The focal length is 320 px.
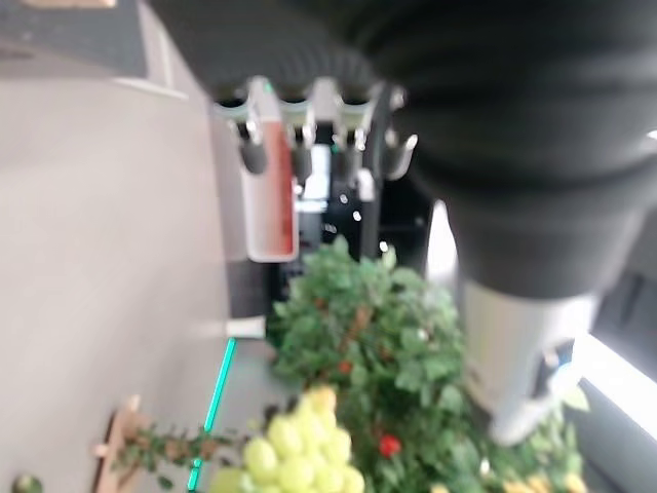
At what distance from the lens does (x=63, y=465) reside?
585 millimetres

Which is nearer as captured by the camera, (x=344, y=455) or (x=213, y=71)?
(x=213, y=71)

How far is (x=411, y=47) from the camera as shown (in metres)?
0.06

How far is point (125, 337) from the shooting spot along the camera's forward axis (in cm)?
77.3

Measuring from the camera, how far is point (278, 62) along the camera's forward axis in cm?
7.9

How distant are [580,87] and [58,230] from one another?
0.78 m

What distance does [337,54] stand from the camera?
0.07 m

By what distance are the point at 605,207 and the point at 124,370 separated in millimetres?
929

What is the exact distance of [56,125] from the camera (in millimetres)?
608

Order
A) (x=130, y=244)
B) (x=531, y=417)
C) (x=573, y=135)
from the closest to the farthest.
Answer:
(x=573, y=135)
(x=531, y=417)
(x=130, y=244)

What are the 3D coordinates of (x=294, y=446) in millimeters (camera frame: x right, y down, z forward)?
(-21, 92, 164)

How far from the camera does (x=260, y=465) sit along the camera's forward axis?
0.511 ft

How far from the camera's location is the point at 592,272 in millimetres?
71

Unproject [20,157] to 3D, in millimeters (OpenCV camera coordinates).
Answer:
(-524, -178, 534)

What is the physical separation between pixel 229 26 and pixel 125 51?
2.029ft

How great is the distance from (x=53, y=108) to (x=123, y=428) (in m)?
0.67

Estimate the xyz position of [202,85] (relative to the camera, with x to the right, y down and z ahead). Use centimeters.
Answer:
(-3.9, -5.3, 9.6)

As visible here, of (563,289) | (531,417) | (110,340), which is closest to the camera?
(563,289)

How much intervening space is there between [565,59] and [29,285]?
0.74 m

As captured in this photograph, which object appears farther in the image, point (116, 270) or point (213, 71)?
point (116, 270)

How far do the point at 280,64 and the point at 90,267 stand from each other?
0.78 meters

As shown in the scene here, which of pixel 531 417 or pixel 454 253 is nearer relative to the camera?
pixel 454 253

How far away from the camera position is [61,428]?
0.59 metres
